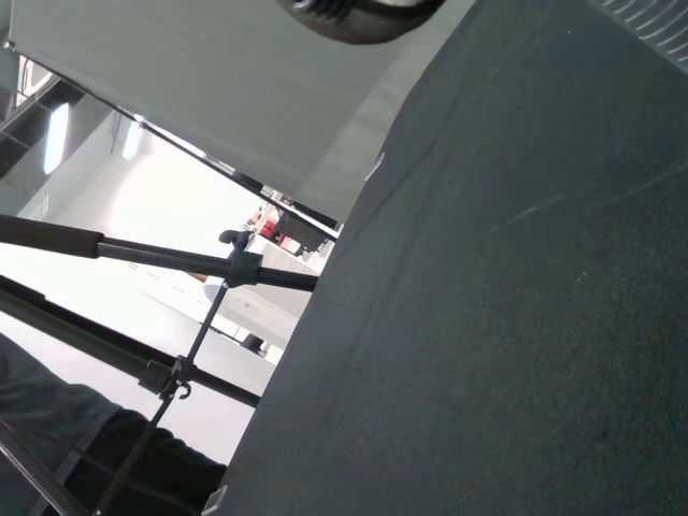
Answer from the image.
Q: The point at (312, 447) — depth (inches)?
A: 14.4 in
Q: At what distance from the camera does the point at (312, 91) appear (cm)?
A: 196.9 cm
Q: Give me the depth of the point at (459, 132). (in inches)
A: 18.2 in
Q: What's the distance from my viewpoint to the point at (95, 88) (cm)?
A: 221.1 cm
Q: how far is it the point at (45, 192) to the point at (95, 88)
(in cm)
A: 498.2 cm
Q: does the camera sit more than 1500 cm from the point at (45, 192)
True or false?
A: False
